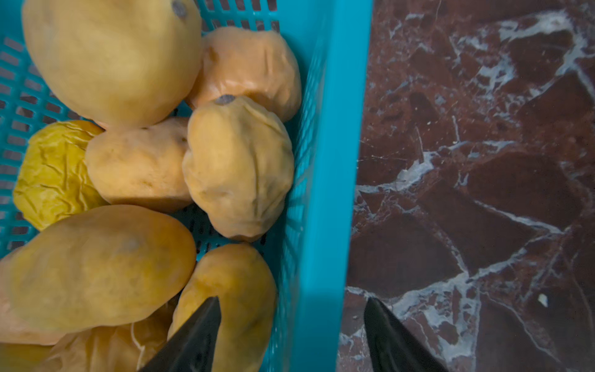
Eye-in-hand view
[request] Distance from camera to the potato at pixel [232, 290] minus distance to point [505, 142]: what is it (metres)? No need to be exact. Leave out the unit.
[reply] -0.05
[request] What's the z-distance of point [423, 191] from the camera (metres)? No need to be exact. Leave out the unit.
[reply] 0.16
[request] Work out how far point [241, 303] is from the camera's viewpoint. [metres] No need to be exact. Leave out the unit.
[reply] 0.11
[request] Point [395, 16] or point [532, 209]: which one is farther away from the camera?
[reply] point [395, 16]
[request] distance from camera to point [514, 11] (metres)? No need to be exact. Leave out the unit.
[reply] 0.17
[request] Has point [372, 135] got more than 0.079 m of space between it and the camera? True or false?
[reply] True.
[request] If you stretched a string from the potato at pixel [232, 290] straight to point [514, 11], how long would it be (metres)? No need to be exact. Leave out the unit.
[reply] 0.29
